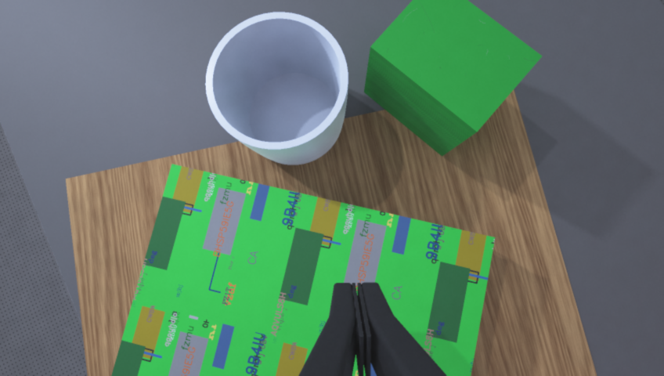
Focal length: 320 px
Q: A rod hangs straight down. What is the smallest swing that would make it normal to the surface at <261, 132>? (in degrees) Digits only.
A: 0
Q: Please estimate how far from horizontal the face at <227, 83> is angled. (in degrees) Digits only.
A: 88
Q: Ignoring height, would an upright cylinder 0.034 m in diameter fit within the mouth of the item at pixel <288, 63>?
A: Yes
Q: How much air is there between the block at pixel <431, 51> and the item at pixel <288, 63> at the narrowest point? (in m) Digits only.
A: 0.016
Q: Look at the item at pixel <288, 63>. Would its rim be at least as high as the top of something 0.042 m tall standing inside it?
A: Yes
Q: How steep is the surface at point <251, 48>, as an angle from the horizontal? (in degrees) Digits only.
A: 88
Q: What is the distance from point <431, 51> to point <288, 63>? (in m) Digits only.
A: 0.106
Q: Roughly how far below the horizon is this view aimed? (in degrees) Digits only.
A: 83
